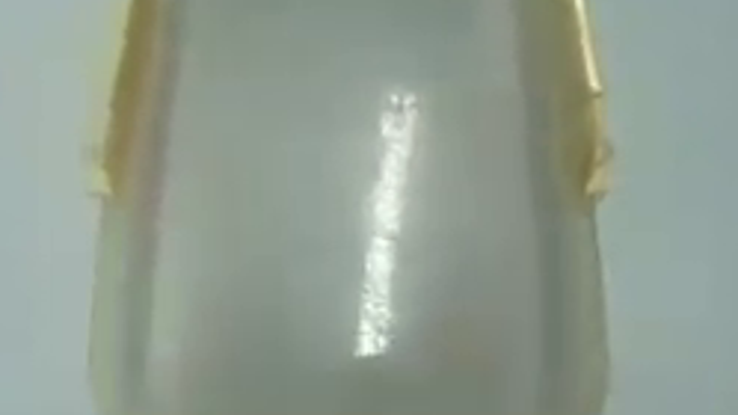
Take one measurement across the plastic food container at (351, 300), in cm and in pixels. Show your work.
True span ≈ 12.1 cm
Edge pixels: (102, 188), (603, 188)
Span in pixels = 603 - 102 = 501 px
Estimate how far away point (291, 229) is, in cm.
13.9
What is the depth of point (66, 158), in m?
0.154
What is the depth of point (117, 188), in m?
0.145
